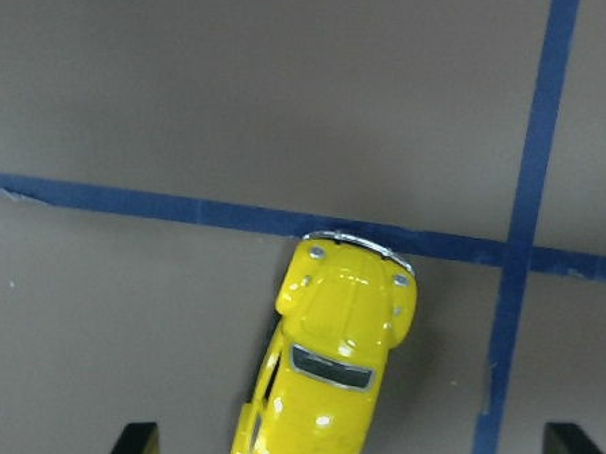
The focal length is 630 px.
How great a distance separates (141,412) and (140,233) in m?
0.072

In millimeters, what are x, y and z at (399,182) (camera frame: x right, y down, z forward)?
(35, -16, 229)

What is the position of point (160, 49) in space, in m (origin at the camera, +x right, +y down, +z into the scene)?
(-0.051, -0.064, 0.223)

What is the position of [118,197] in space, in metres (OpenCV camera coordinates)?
(-0.069, -0.011, 0.233)

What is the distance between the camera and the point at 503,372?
0.241 metres

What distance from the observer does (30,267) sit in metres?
0.239

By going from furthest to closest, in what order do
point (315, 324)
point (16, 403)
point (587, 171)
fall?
point (16, 403)
point (587, 171)
point (315, 324)

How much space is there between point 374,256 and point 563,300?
0.078 meters

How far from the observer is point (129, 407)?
24.8 cm

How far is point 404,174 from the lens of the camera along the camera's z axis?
0.228m

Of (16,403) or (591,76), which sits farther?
(16,403)

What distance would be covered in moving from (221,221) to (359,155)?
0.057 m

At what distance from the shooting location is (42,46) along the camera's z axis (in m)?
0.224

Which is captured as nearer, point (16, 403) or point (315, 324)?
point (315, 324)

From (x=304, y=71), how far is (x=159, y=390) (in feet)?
0.441

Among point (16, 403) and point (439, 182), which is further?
point (16, 403)

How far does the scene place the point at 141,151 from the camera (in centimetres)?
23.0

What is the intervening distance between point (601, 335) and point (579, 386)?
0.071 ft

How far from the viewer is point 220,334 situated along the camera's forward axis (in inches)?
9.49

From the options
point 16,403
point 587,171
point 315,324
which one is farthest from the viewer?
point 16,403

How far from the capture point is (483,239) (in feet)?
0.760

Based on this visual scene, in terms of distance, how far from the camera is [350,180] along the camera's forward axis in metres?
0.229

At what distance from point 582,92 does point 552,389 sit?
11.2 centimetres
